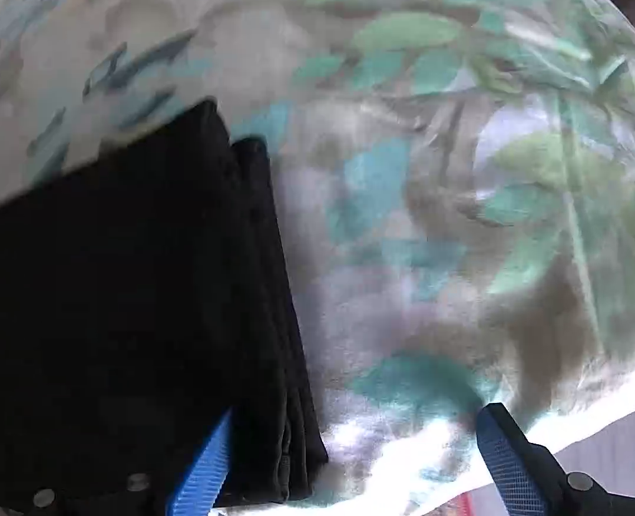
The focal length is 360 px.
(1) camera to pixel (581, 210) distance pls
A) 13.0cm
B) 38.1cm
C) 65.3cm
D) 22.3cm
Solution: A
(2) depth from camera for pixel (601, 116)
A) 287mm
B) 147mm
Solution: B
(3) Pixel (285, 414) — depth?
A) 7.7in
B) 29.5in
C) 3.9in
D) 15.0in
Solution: C
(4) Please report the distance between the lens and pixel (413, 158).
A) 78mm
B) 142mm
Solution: B
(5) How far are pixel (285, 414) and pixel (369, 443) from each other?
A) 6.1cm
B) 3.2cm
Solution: B
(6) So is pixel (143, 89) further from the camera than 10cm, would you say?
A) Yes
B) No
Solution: A
